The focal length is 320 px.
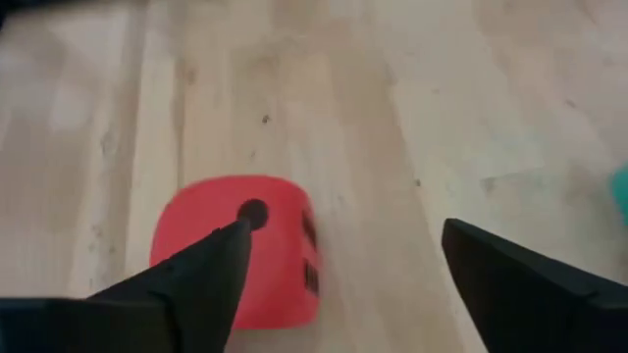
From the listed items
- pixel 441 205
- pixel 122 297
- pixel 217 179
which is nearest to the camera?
pixel 122 297

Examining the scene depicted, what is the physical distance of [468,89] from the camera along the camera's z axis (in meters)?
0.265

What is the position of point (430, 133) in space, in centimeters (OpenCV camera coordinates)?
(9.0, -3.9, 25.7)

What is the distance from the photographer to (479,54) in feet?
0.902

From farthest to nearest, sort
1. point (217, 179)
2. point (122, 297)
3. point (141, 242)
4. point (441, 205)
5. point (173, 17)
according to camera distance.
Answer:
1. point (173, 17)
2. point (141, 242)
3. point (441, 205)
4. point (217, 179)
5. point (122, 297)

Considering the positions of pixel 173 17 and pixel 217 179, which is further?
pixel 173 17

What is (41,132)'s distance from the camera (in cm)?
33.6

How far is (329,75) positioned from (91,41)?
0.949 ft

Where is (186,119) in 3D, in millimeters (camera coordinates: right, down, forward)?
(-121, -60, 307)

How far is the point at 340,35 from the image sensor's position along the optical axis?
310 millimetres

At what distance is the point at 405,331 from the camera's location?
0.212 m

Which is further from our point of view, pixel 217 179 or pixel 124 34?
pixel 124 34

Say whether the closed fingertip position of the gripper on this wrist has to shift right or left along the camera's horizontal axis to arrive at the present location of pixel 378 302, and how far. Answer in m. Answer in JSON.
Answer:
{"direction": "right", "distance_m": 0.032}

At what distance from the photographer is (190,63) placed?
0.332 meters

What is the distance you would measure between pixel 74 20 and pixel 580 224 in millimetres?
552

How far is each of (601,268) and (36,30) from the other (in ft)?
2.000

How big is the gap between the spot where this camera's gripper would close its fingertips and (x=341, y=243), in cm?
13.3

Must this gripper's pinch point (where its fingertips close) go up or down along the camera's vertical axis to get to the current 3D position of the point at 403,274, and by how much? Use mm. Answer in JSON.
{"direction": "down", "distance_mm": 44}

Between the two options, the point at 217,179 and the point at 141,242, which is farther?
the point at 141,242

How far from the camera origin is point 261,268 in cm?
15.2

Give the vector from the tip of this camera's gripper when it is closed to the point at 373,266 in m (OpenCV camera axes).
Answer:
(0.030, 0.039, 0.121)

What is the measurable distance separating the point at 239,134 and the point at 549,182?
24.3 centimetres

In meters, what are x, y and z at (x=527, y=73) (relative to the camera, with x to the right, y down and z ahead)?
(0.170, -0.089, 0.261)

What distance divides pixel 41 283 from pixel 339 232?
0.252m

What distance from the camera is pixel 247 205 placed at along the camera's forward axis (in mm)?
165

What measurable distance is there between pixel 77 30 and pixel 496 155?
47.1 cm

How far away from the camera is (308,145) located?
273 mm
